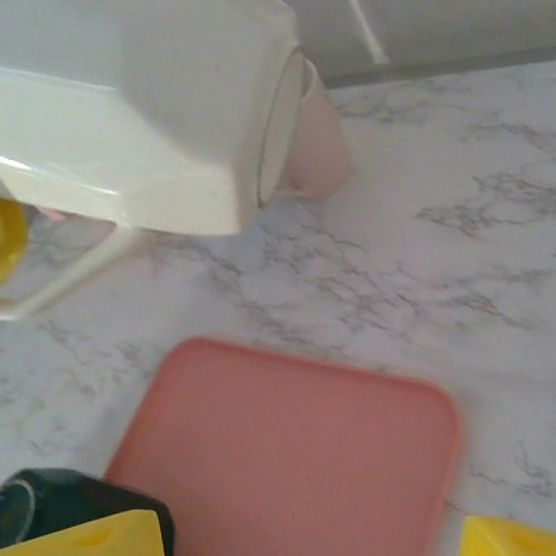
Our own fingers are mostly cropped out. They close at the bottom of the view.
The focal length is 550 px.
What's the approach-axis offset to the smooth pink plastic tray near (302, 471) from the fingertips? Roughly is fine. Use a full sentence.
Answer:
For the fingertips to be even with the smooth pink plastic tray near (302, 471), the arm must advance 24 centimeters.
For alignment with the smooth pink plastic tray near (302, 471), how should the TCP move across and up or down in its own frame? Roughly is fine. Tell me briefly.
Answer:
You'd move 1 centimeter left and 18 centimeters down.
